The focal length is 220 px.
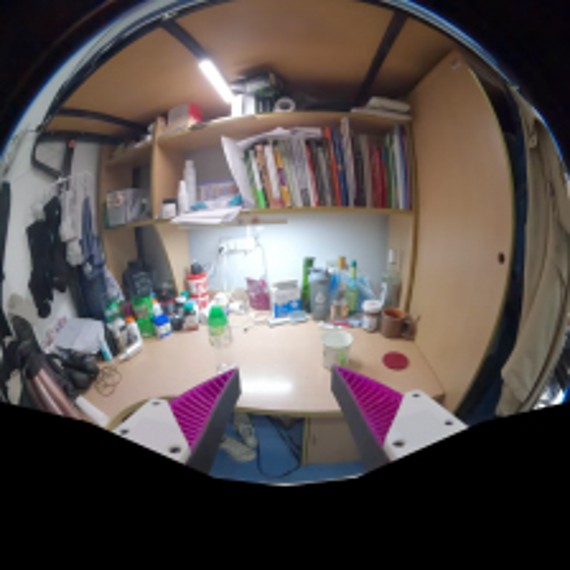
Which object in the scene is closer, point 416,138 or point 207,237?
point 416,138

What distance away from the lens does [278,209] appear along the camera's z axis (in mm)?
710

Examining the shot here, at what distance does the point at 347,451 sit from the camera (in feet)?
2.63

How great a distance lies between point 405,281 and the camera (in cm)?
77.7

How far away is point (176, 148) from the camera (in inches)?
30.70

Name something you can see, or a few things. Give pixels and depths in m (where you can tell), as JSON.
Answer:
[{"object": "white cup", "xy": [339, 339], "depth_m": 0.672}, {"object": "green-capped bottle", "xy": [217, 324], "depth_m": 0.533}, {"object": "light wooden desk", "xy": [268, 365], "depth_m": 0.669}, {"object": "clear bottle", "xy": [349, 288]}, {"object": "wooden wardrobe panel", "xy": [459, 217], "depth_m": 0.425}]

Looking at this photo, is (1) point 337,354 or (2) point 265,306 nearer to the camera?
(1) point 337,354

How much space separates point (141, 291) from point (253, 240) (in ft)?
2.04

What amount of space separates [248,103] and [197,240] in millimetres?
769

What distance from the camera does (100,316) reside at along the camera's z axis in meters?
0.73

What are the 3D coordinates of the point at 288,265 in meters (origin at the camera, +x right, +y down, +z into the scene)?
(0.019, -0.094, 1.161)

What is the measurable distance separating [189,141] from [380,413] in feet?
3.36

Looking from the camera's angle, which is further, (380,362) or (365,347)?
(365,347)

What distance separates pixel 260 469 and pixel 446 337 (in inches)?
42.35

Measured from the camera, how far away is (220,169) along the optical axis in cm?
96.7

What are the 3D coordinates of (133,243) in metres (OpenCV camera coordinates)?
(-0.865, -0.234, 1.038)

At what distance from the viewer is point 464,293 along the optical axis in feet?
1.41

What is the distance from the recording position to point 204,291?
1.03 meters
